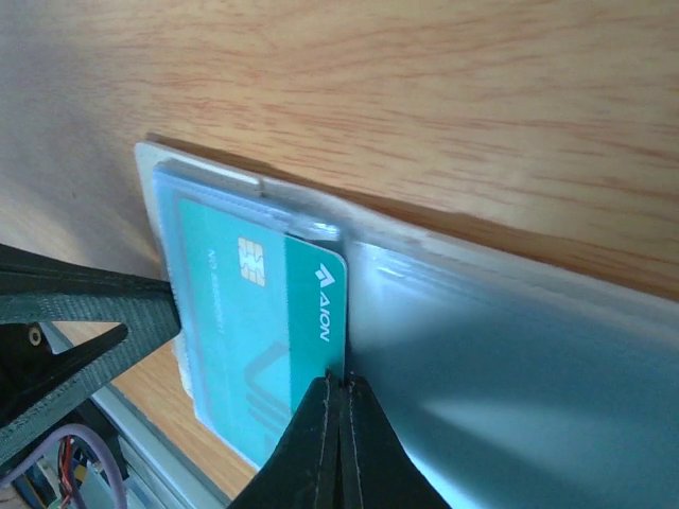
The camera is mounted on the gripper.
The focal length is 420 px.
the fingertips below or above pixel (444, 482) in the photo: Above.
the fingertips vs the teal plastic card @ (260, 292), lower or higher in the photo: Lower.
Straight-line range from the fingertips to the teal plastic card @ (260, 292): 32 mm.
